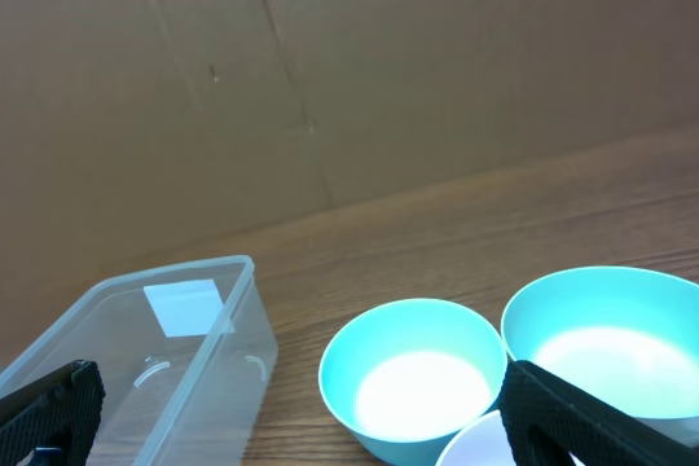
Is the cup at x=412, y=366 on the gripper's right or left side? Right.
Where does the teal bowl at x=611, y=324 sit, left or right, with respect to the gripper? Right.
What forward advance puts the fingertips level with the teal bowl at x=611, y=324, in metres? 0.167 m.
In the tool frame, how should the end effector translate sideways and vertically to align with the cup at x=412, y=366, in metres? Right by 0.089 m, down by 0.158 m.
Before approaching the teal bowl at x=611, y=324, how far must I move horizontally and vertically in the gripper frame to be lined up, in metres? Right by 0.220 m, down by 0.108 m.
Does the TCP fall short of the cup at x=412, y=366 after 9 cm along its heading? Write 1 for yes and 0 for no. 1
